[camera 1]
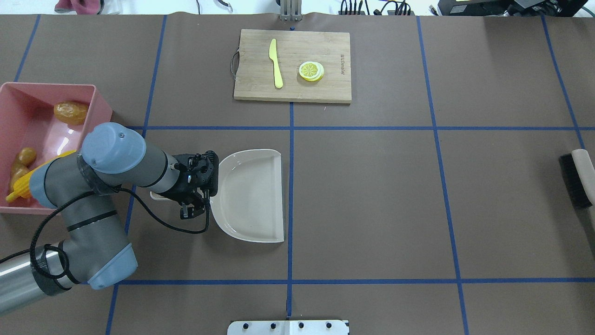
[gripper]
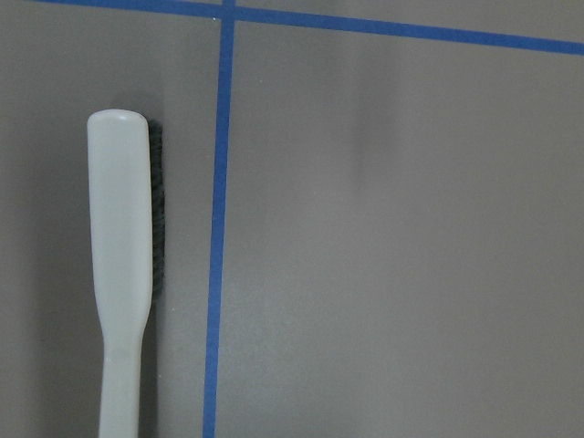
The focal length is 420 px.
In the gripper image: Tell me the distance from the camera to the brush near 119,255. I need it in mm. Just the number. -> 289
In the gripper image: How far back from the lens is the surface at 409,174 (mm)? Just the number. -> 341
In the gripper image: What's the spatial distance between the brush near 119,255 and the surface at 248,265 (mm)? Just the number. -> 96
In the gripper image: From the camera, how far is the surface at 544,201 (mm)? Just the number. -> 353
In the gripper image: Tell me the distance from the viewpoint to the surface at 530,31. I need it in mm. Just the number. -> 338
